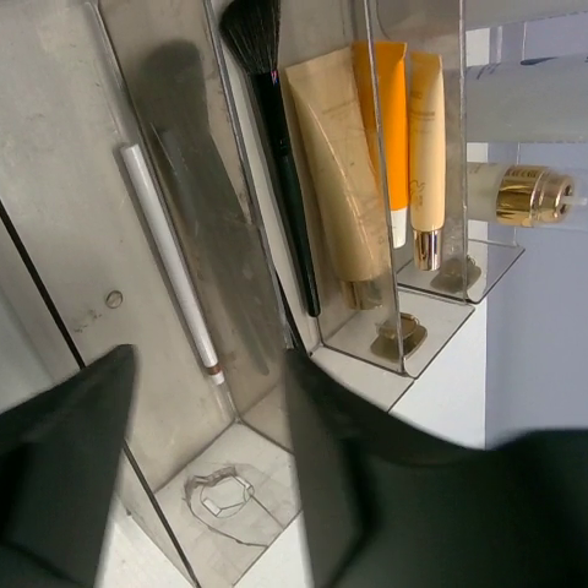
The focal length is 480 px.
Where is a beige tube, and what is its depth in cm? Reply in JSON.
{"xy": [425, 101], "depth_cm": 24.3}
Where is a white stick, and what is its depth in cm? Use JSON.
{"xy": [131, 152], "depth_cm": 19.0}
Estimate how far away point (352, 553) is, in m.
0.072
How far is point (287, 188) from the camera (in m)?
0.246
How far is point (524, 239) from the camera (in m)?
0.479
